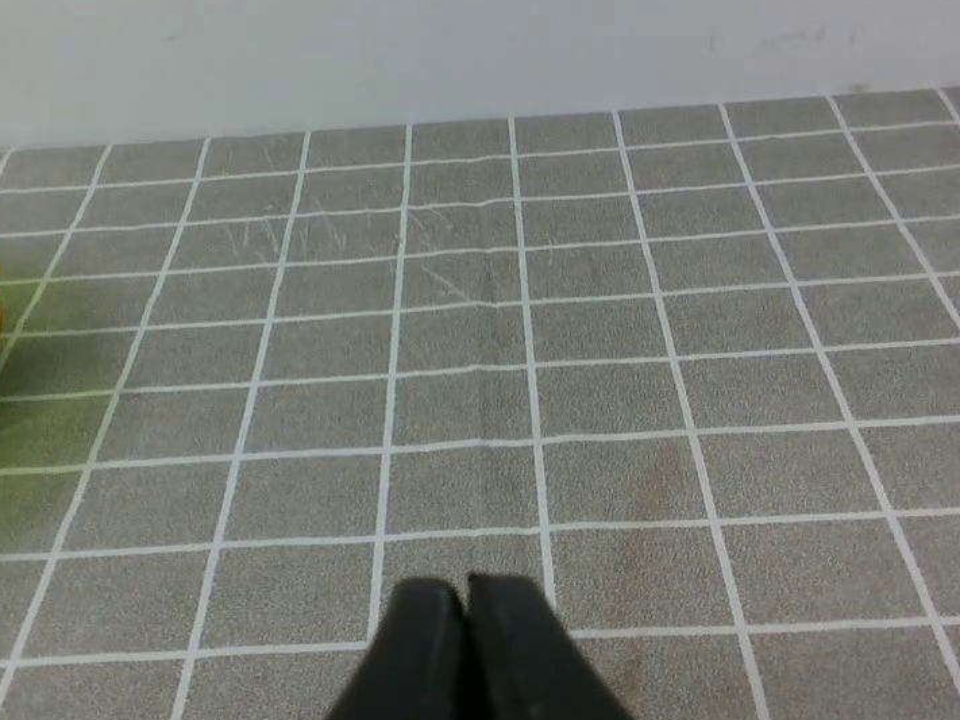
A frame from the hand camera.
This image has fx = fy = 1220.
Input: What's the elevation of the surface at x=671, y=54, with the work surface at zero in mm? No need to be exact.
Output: approximately 29 millimeters
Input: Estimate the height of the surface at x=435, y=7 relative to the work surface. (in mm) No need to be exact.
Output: approximately 60 millimeters
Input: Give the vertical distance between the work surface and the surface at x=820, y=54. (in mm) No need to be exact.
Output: approximately 23 millimeters
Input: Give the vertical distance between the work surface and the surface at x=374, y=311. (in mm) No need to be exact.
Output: approximately 0 millimeters
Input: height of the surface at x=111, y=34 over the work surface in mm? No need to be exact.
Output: approximately 57 millimeters
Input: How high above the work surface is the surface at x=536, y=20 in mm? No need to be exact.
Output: approximately 50 millimeters
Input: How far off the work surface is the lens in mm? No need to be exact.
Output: approximately 262 millimeters
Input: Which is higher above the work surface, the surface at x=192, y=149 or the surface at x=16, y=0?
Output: the surface at x=16, y=0
